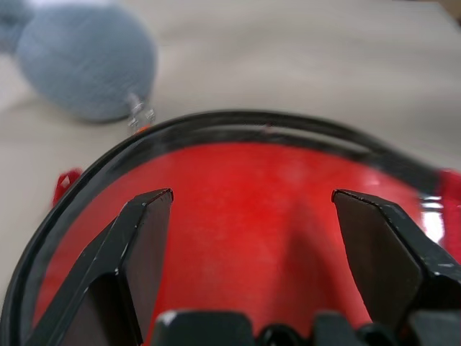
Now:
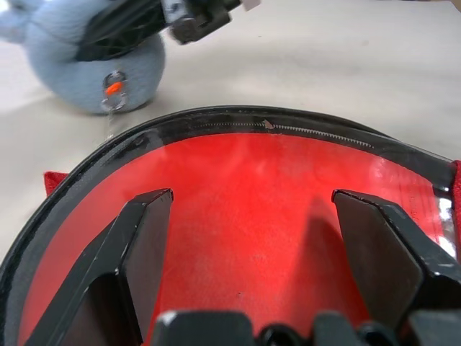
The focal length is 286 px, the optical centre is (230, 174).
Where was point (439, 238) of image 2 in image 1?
hidden
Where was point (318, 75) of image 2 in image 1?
[314, 77]
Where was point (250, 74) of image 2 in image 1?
[246, 76]
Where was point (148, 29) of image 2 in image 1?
moved
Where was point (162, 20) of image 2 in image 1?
moved
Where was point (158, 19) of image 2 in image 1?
moved
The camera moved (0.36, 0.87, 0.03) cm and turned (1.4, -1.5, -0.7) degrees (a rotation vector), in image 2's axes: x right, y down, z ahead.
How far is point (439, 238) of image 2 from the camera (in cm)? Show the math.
In image 1: hidden, so can't triangulate
Depth by eye: about 11.1 cm
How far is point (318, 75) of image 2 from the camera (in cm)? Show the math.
In image 1: (314, 77)
Lens distortion: small
Corrected for the turn = (314, 77) rotated by (-1.4, 1.5, 0.7) degrees = (323, 85)
Disparity in y = 85 - 75 = 10 px
Pixels from centre = 85 - 174 = -89 px
Depth = (focal length * move down - pixels from centre * move ahead) / disparity = (286 * 0.87 - (-89) * 0.03) / 10 = (248.82 - (-2.67)) / 10 = 251.49 / 10 = 25.1 cm
